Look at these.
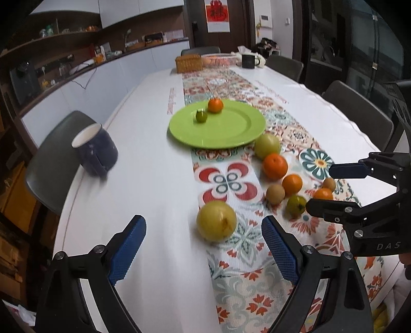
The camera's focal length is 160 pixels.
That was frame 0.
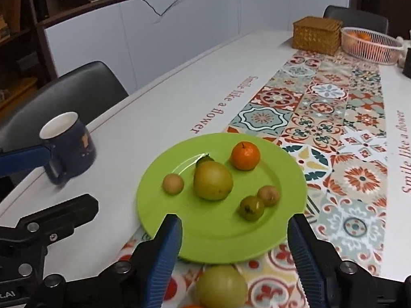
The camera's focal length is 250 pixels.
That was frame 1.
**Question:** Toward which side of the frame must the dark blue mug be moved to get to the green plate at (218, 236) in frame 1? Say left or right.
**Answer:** right

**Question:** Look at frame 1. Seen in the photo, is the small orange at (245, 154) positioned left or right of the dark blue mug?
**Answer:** right

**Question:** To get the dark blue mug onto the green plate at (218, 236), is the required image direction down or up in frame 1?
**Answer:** down

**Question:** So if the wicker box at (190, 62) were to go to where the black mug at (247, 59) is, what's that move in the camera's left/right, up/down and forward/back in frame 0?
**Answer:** right 13.8 inches, up 1.9 inches and back 0.3 inches

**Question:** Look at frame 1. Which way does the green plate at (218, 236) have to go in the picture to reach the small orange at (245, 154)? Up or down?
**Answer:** up

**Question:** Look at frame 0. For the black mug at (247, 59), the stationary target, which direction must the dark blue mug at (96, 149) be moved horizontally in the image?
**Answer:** right

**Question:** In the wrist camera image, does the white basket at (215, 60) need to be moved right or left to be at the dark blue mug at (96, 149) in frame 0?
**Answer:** left

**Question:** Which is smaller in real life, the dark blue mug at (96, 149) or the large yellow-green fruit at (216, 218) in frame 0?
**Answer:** the large yellow-green fruit

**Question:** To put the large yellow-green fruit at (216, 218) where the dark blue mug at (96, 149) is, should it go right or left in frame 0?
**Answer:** left

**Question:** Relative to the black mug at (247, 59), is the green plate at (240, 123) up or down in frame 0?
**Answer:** down

